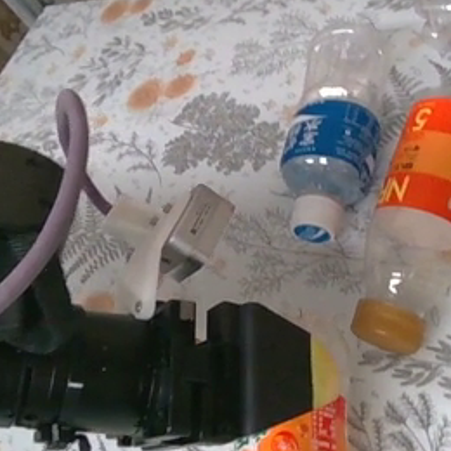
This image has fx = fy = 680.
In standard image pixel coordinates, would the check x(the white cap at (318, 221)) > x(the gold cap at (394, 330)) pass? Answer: no
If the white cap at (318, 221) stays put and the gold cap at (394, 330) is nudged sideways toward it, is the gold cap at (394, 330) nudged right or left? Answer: left
